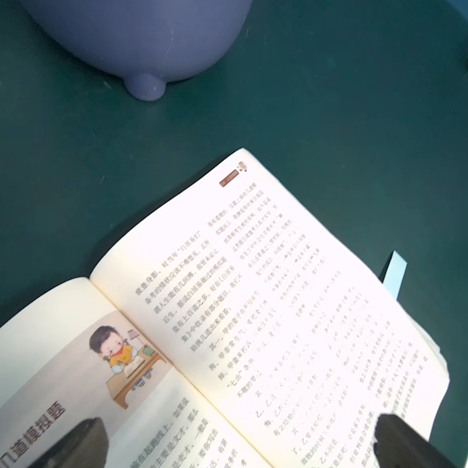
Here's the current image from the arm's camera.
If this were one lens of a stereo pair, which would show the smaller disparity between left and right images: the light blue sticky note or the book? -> the light blue sticky note
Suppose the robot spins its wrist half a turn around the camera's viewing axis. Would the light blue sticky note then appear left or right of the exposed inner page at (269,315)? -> left
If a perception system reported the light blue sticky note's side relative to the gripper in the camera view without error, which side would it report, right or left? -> right
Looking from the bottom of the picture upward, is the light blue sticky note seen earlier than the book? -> no
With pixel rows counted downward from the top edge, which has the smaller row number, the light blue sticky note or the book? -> the light blue sticky note
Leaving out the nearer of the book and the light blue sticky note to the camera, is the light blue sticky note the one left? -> yes
